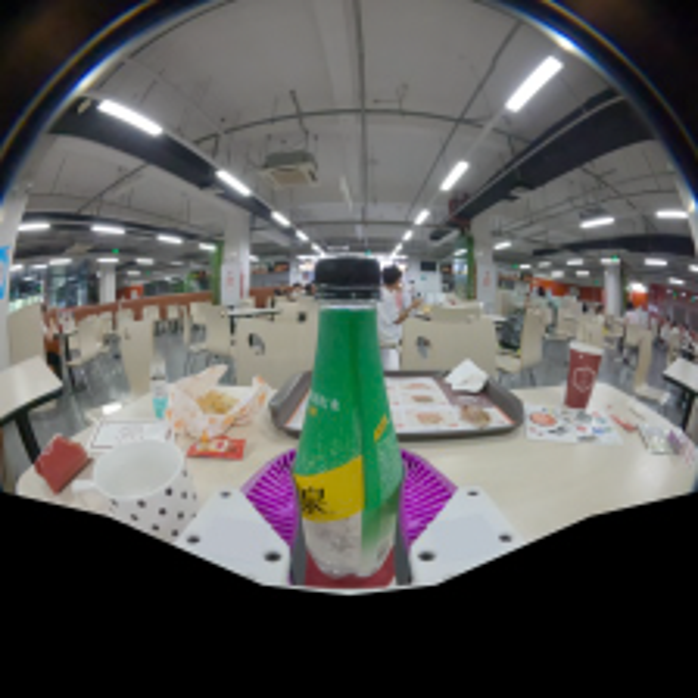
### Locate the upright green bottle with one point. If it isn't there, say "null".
x=347, y=437

